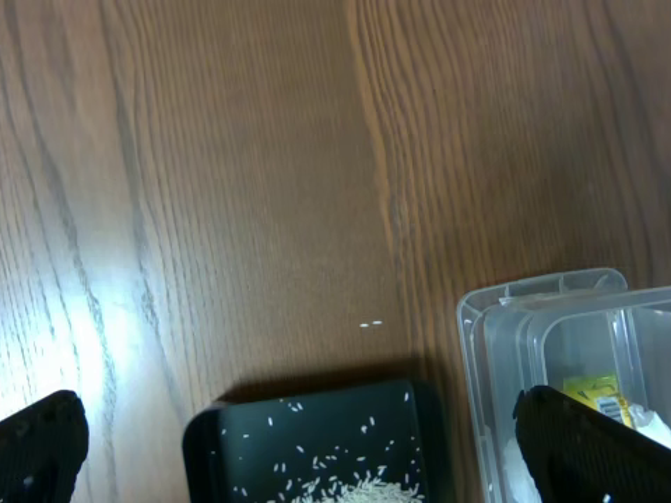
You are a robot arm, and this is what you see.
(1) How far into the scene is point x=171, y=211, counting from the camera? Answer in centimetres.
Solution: Relative to the camera, point x=171, y=211 sits at a depth of 35.0 centimetres.
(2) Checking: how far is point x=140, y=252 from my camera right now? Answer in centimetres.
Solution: From the viewpoint of this photo, point x=140, y=252 is 34.7 centimetres away.
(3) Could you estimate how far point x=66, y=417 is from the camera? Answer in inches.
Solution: The z-distance from the camera to point x=66, y=417 is 3.3 inches.
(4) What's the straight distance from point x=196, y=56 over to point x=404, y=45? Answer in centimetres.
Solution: The segment joining point x=196, y=56 and point x=404, y=45 has a length of 16.9 centimetres.
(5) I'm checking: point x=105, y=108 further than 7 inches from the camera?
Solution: yes
